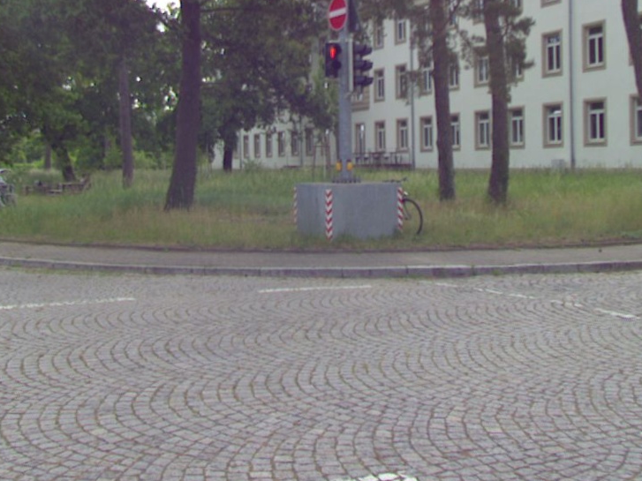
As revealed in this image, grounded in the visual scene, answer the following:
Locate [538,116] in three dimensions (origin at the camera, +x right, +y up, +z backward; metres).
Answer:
(11.09, 6.25, -45.82)

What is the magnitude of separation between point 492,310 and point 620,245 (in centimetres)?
687

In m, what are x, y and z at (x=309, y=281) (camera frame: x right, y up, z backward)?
(-0.17, -0.56, -12.48)

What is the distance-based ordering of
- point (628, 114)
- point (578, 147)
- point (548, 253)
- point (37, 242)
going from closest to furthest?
point (548, 253), point (37, 242), point (628, 114), point (578, 147)

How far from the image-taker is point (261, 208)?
862 inches

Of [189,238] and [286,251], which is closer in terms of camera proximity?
[286,251]

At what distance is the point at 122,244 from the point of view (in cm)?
1561

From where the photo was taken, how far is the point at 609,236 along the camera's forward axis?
50.9 ft

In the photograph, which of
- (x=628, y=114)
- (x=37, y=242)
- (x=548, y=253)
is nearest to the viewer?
(x=548, y=253)

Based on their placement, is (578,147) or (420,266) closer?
(420,266)

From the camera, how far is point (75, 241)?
16.4 meters

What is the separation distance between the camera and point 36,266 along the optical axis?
13874mm

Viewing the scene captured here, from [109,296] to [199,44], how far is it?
12699 millimetres

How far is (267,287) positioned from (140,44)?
7789 mm

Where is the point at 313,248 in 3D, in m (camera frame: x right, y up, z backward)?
(-0.15, -0.11, -14.55)

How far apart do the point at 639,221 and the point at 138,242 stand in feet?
30.0

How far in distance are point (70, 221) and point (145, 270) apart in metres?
6.57

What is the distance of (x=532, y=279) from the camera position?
1243 cm

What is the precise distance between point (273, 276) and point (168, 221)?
7.52 metres

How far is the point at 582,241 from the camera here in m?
15.1

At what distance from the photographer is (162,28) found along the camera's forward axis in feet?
56.7

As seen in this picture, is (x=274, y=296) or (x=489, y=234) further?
(x=489, y=234)

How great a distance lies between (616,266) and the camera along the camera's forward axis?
13.0 metres
